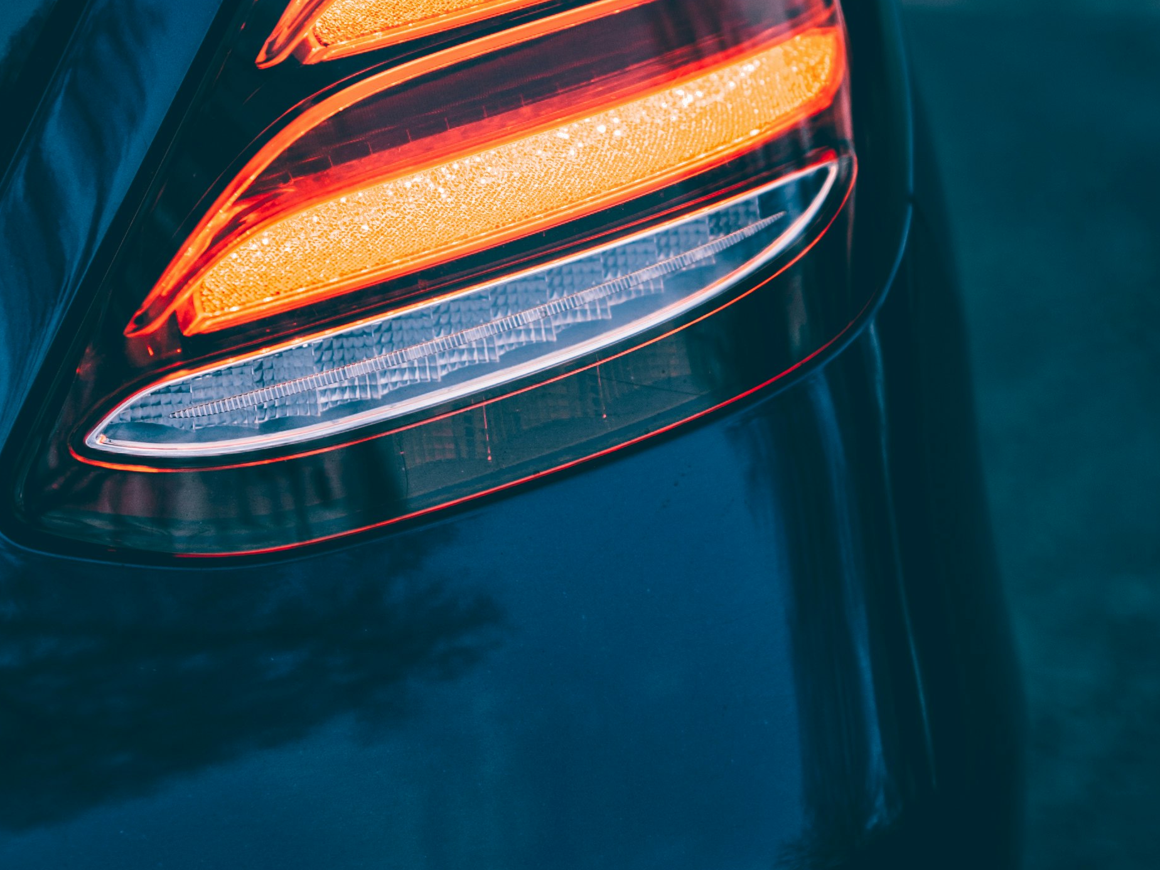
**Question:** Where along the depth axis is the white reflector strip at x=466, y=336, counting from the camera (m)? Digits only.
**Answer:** 1.20

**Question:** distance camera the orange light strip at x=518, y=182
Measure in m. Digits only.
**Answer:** 1.22

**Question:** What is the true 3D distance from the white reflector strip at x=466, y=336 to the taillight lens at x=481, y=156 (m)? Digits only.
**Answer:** 0.07

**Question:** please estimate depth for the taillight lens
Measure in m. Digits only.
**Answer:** 1.22

